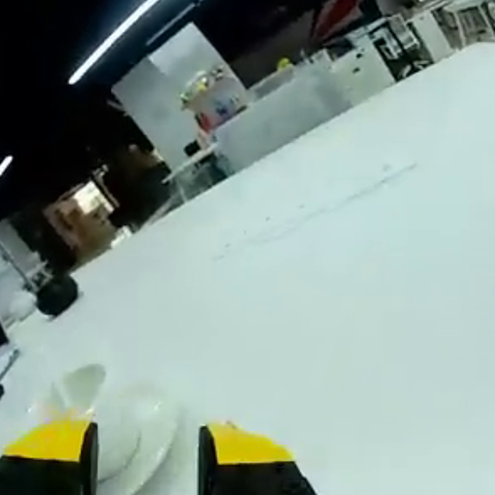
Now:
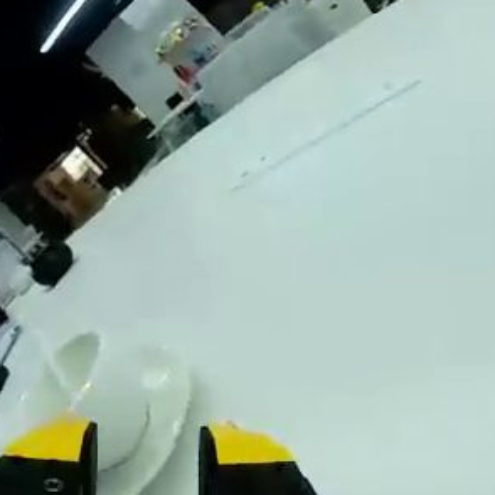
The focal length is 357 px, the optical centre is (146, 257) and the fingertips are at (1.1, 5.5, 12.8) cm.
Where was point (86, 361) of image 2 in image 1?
[93, 385]
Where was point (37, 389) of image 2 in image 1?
[44, 404]
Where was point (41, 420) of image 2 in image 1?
[42, 421]
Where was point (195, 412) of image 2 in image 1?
[179, 446]
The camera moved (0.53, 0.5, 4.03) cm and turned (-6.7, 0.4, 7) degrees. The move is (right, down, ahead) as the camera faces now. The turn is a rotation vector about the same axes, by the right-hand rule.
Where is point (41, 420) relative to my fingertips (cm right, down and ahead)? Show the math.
Match in image 1: (42, 421)
Lens distortion: too large to triangulate
Depth ≈ 22.5 cm
Right of the camera ≈ -7.4 cm
Down from the camera ≈ 11.5 cm
Offset = (right, down, depth) − fingertips = (-7.4, 11.5, 22.5) − (1.1, 5.5, 12.8) = (-8.5, 6.0, 9.7) cm
Is that point where the fingertips would close? no
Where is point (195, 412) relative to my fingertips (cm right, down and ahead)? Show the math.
Match in image 1: (179, 446)
Lens distortion: too large to triangulate
Depth ≈ 20.8 cm
Right of the camera ≈ 3.1 cm
Down from the camera ≈ 9.7 cm
Offset = (right, down, depth) − fingertips = (3.1, 9.7, 20.8) − (1.1, 5.5, 12.8) = (2.0, 4.2, 8.0) cm
Is that point where the fingertips would close? no
